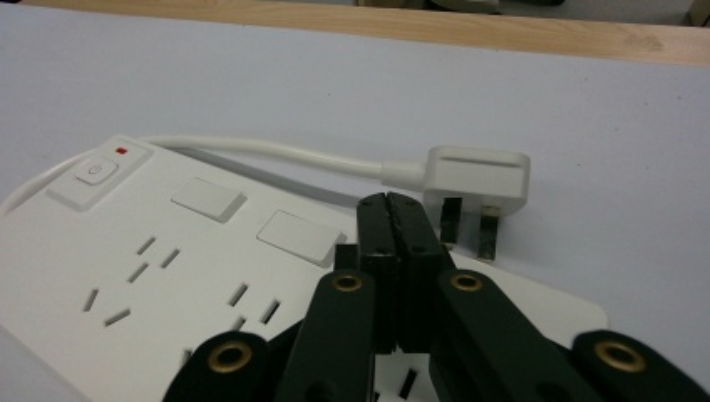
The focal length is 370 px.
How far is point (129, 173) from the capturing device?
0.15 m

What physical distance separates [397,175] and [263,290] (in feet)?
0.21

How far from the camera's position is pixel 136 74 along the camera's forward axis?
0.876 ft

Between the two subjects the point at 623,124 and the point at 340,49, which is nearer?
the point at 623,124

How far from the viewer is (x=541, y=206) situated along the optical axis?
0.15 m

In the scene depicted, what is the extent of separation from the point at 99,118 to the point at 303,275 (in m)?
0.21

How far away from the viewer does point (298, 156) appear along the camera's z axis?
0.16 m

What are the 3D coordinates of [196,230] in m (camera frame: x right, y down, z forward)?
(-0.057, 0.011, 0.131)

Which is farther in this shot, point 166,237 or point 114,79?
point 114,79

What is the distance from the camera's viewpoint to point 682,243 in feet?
0.44

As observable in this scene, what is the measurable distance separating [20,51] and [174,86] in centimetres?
18.9

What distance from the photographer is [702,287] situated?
12.3 centimetres

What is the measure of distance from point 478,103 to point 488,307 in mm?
164

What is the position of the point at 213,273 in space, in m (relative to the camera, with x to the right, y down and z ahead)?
(-0.046, 0.024, 0.118)

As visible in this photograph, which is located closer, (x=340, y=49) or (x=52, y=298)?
(x=52, y=298)

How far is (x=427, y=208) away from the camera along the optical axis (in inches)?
5.87

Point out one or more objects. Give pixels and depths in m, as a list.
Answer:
- red light (123, 149): 0.165 m
- white plug (478, 180): 0.123 m

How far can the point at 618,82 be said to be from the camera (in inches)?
7.83
